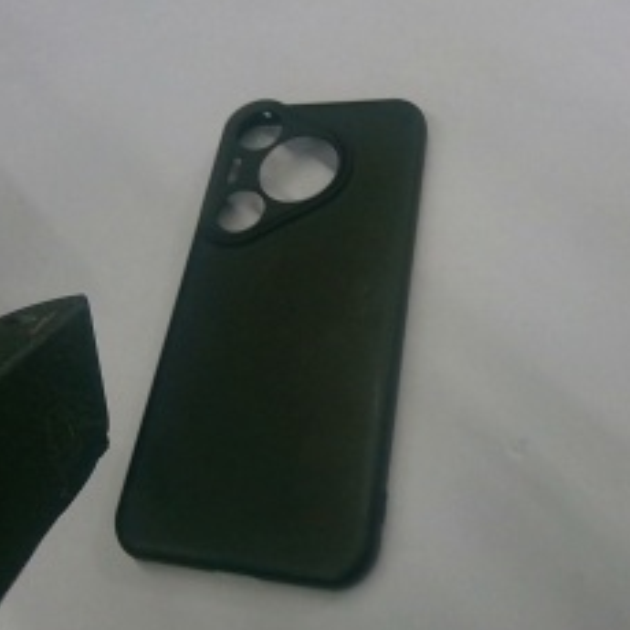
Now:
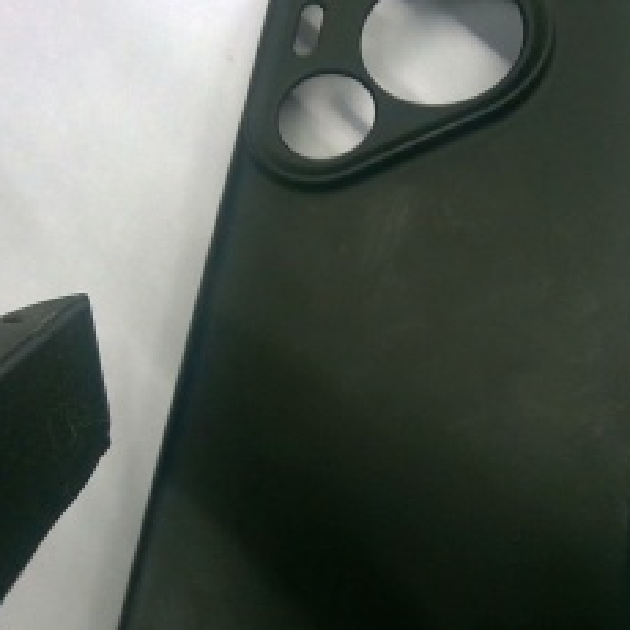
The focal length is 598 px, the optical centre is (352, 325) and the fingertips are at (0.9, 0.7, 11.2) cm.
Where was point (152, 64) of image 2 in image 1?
[155, 191]
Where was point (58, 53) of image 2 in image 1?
[104, 187]
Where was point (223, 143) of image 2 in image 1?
[189, 229]
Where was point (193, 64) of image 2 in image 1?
[177, 188]
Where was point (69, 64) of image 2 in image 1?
[110, 193]
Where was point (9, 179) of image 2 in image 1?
[75, 257]
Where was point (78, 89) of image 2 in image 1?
[114, 206]
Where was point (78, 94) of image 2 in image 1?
[114, 209]
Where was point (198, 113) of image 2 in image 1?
[178, 215]
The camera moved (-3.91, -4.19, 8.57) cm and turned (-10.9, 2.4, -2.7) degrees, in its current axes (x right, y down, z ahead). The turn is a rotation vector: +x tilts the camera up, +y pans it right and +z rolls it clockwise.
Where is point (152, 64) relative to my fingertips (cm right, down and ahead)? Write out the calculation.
In image 1: (155, 191)
Lens distortion: small
Corrected for the turn = (155, 191) rotated by (10.9, -2.4, 2.7) degrees = (122, 51)
Shift in x = 122 - 152 = -30 px
Pixels from centre = 122 - 352 = -230 px
Depth = (focal length * move right - pixels from centre * move ahead) / shift = (598 * (-3.91) - (-230) * 8.57) / (-30) = (-2338.18 - (-1971.1)) / (-30) = -367.08 / (-30) = 12.2 cm
Right of the camera = (x - centre x) * depth / focal length = (152 - 352) * 12.2 / 598 = -4.1 cm
Down from the camera = (y - centre y) * depth / focal length = (64 - 325) * 12.2 / 598 = -5.3 cm
Offset = (right, down, depth) - fingertips = (-4.1, -5.3, 12.2) - (0.9, 0.7, 11.2) = (-5.0, -6.0, 1.0) cm
Between the fingers? no
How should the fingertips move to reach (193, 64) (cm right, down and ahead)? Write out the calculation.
In image 1: (177, 188)
Lens distortion: small
Corrected for the turn = (177, 188) rotated by (10.9, -2.4, 2.7) degrees = (147, 49)
Shift in x = 147 - 193 = -46 px
Pixels from centre = 147 - 352 = -205 px
Depth = (focal length * move right - pixels from centre * move ahead) / shift = (598 * (-3.91) - (-205) * 8.57) / (-46) = (-2338.18 - (-1756.85)) / (-46) = -581.33 / (-46) = 12.6 cm
Right of the camera = (x - centre x) * depth / focal length = (193 - 352) * 12.6 / 598 = -3.4 cm
Down from the camera = (y - centre y) * depth / focal length = (64 - 325) * 12.6 / 598 = -5.5 cm
Offset = (right, down, depth) - fingertips = (-3.4, -5.5, 12.6) - (0.9, 0.7, 11.2) = (-4.3, -6.2, 1.4) cm
Between the fingers? no
